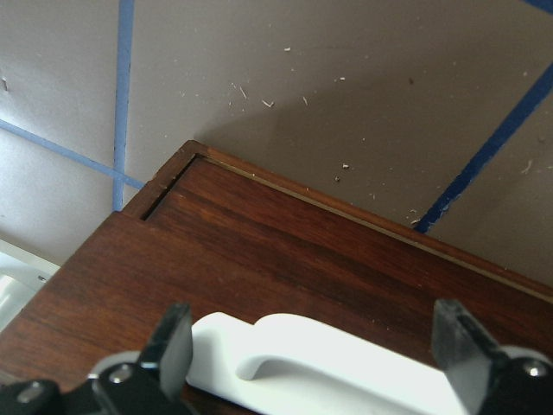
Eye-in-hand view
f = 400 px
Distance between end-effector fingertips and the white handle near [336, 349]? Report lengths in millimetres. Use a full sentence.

The white handle near [336, 349] is located 21 millimetres from the end effector's fingertips.

